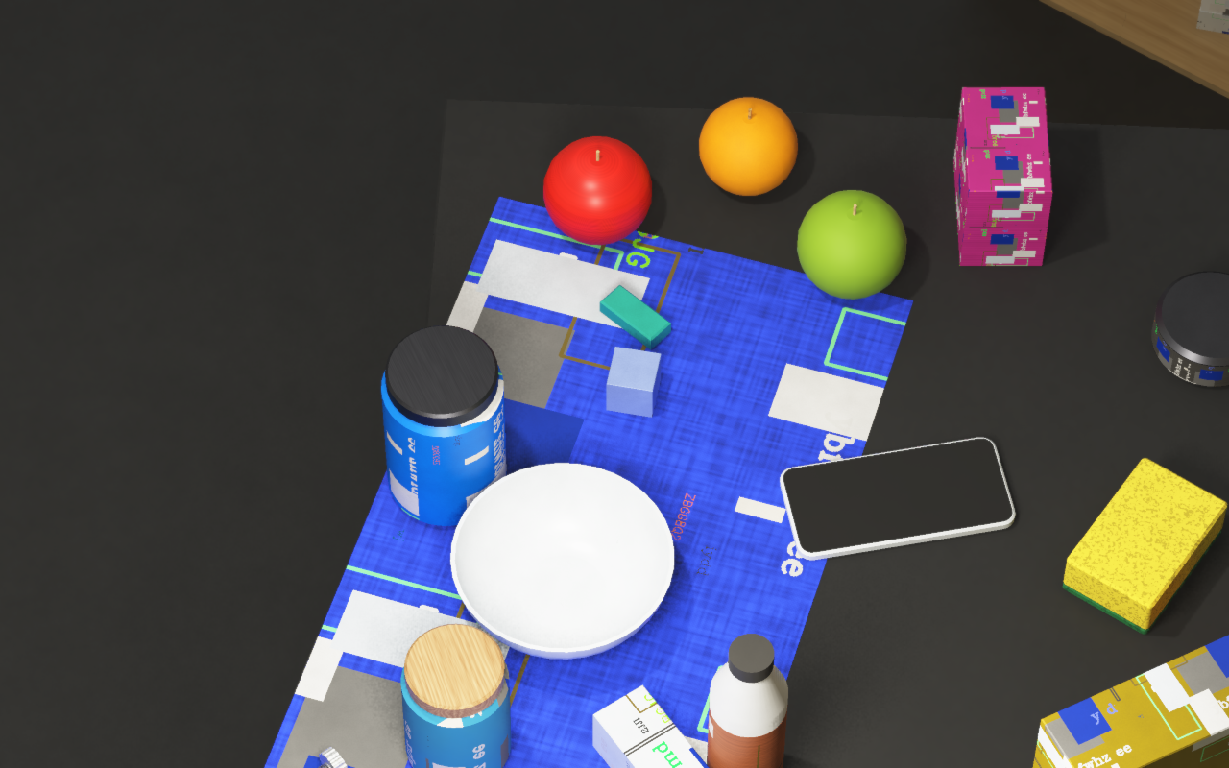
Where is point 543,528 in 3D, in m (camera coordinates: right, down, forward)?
(-0.050, 0.102, 2.977)

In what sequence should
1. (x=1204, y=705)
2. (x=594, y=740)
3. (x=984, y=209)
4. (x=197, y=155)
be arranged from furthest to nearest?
(x=197, y=155), (x=984, y=209), (x=594, y=740), (x=1204, y=705)

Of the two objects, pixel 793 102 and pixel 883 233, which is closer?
pixel 883 233

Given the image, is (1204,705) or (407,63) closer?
(1204,705)

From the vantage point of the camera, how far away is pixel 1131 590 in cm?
291.8

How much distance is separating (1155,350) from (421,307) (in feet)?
3.527

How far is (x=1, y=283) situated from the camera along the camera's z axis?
399.3cm

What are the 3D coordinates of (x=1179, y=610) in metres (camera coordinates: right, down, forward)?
(0.397, 0.159, 2.954)

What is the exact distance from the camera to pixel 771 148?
3.111 metres

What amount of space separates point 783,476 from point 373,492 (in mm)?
919

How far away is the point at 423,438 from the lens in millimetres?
2895

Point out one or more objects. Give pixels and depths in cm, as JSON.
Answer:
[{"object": "bottle", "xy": [747, 708], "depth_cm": 276.2}, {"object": "box", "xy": [1002, 176], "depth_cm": 305.6}]

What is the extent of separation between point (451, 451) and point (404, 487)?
0.231 ft

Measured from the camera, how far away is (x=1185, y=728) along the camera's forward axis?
2.548 metres

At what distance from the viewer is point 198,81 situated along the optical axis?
4134 mm

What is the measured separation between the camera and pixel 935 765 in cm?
288.2

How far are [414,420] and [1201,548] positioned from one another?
22.11 inches

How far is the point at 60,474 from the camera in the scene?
3.869 m
